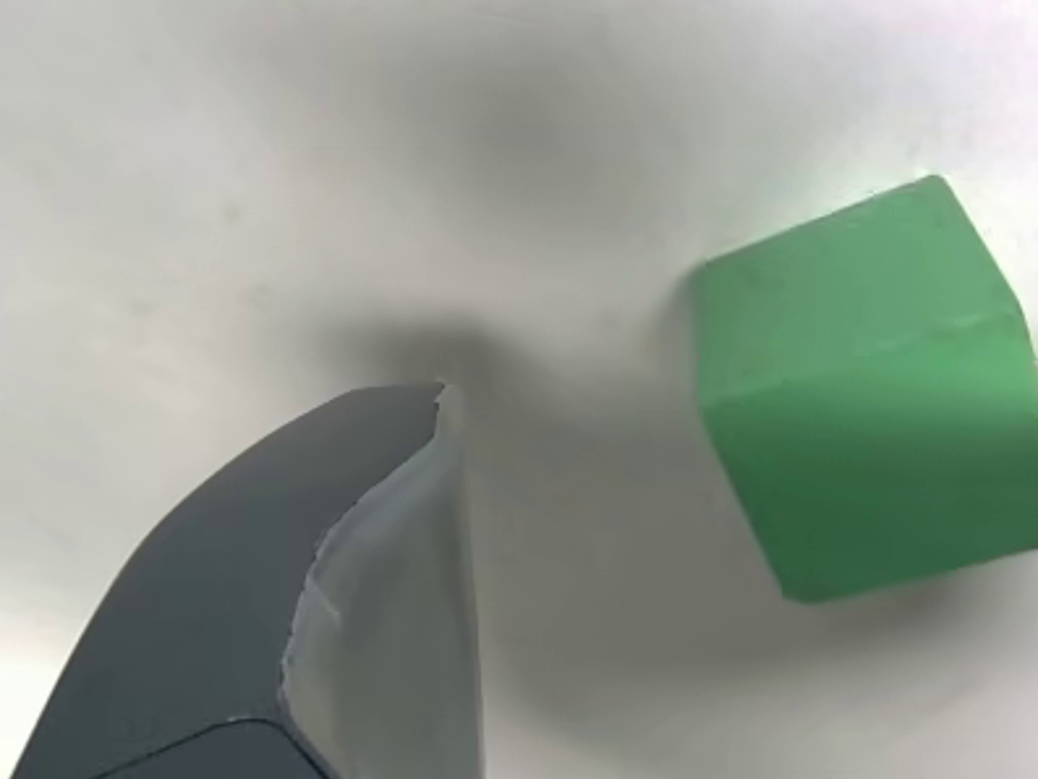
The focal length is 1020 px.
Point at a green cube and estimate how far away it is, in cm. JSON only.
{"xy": [874, 388], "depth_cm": 12.6}
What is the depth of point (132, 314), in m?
0.18
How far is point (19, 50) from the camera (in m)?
0.16
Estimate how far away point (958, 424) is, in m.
0.13
